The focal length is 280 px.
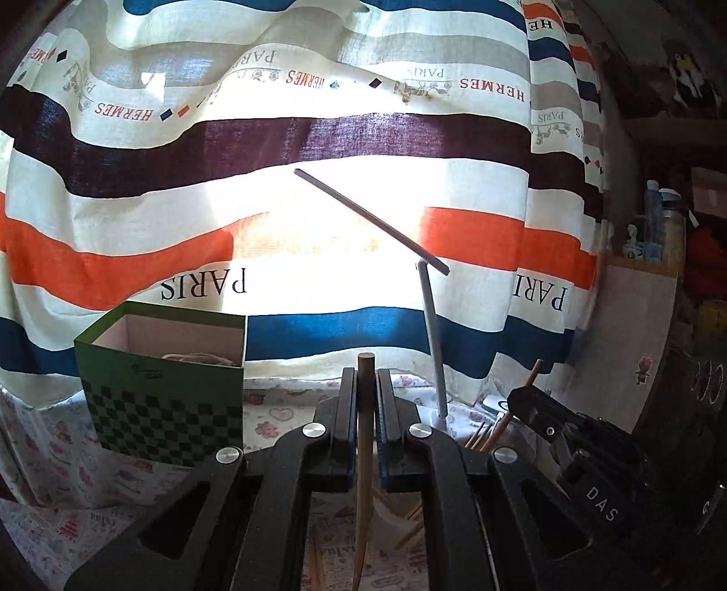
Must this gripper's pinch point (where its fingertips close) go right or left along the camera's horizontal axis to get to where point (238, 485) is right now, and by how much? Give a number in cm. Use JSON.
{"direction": "left", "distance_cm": 3.1}

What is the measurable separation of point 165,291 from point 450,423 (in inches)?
18.35

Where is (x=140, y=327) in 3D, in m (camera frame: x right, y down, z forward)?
(-0.283, 0.030, 0.273)

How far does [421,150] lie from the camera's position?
1.029 feet

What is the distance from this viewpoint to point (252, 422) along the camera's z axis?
1.048 feet

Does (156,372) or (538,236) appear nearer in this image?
(156,372)

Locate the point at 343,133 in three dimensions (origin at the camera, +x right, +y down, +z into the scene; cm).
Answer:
(-2.4, -22.2, 31.7)

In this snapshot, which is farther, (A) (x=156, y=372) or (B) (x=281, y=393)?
(B) (x=281, y=393)

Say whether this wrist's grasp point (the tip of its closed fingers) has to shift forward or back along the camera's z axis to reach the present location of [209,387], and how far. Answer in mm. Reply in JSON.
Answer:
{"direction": "forward", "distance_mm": 69}

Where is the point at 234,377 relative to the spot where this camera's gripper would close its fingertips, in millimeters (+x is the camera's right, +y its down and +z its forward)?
(-104, 26, 75)

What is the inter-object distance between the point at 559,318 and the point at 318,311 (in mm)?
343

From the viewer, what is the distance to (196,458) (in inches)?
8.36

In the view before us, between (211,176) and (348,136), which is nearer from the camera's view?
(211,176)

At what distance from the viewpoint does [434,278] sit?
13.87 inches

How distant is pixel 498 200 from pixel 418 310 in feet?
0.60

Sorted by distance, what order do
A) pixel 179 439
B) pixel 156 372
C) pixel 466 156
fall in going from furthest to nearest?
pixel 466 156 → pixel 179 439 → pixel 156 372

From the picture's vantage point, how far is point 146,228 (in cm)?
20.4

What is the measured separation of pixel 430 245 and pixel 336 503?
0.38 m

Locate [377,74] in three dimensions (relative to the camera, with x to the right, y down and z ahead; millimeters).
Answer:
(21, -309, 282)

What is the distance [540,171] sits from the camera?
1.084 ft

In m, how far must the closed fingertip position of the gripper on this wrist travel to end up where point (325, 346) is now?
0.26

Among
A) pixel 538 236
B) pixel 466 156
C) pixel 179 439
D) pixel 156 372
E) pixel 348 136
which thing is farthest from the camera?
pixel 538 236

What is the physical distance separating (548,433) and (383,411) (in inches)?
4.39

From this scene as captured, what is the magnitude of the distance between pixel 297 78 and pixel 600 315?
56.5cm

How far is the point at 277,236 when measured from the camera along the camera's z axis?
1.134 feet

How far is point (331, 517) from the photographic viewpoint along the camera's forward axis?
1.075ft

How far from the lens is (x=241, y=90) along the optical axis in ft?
0.61
